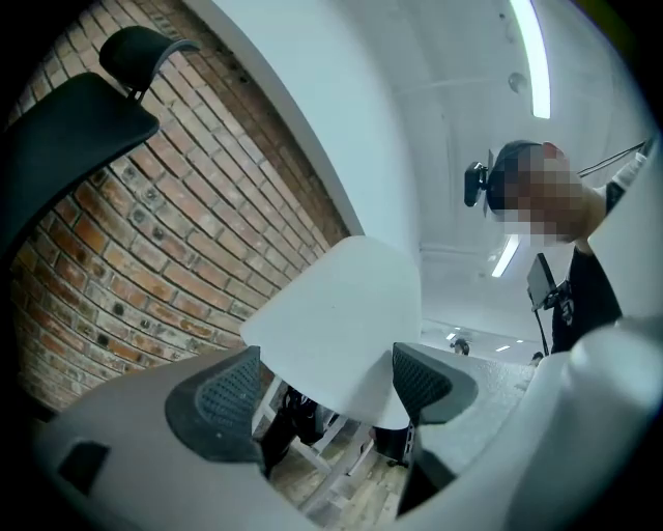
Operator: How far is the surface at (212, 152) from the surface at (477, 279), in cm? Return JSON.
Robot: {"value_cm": 426.4}
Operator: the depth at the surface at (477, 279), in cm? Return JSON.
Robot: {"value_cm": 266.0}
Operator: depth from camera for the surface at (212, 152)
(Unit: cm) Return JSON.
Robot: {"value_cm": 35.9}
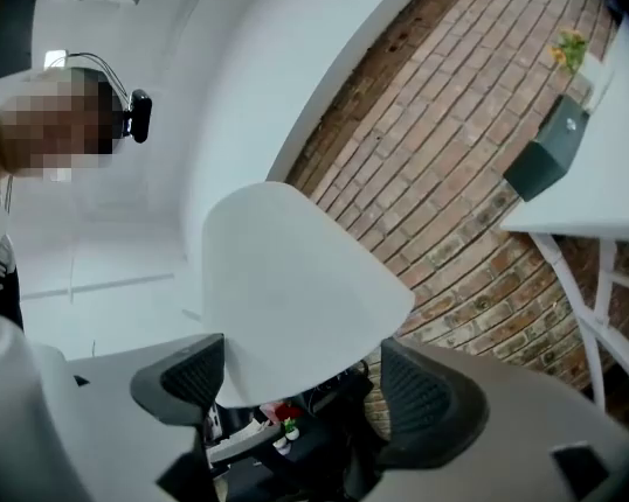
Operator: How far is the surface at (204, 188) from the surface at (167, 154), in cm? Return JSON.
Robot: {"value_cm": 104.6}
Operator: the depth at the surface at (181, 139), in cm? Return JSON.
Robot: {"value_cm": 150.9}
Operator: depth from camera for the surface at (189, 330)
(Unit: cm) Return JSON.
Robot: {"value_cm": 156.0}
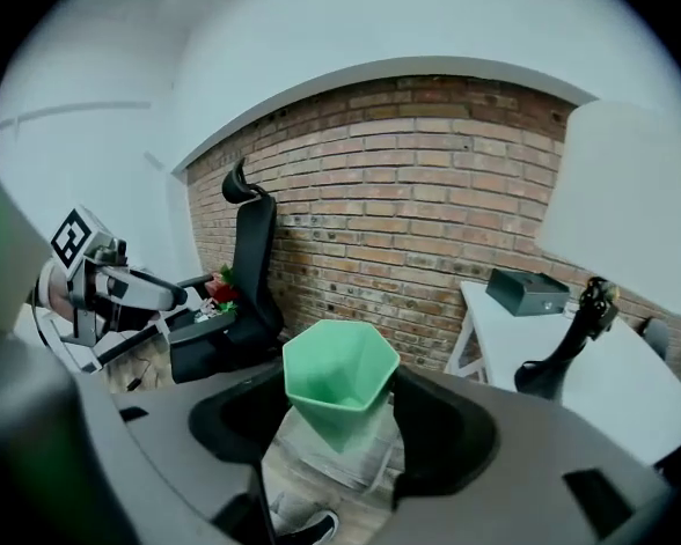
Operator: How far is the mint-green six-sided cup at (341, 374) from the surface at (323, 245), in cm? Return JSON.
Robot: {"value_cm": 69.3}
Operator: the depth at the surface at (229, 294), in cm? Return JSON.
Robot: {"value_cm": 104.0}
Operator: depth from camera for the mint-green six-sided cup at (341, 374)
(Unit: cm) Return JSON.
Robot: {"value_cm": 11.5}
